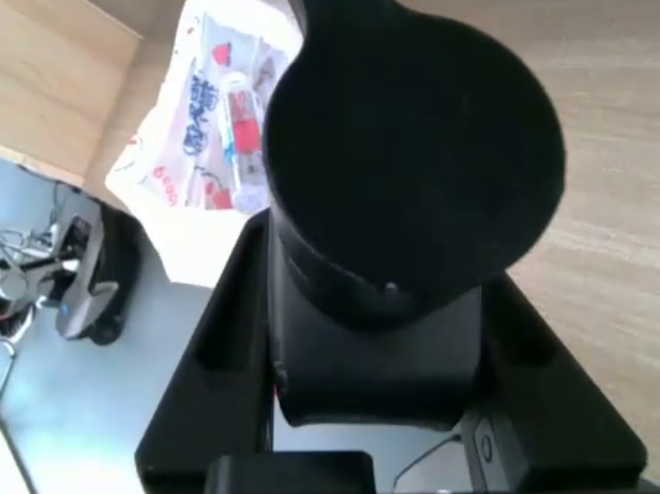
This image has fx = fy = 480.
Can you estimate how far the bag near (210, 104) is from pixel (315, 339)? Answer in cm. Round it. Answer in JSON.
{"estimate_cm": 59}
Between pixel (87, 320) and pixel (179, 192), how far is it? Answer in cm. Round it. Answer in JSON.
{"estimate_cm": 145}
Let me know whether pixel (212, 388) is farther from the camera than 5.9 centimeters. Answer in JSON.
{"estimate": true}
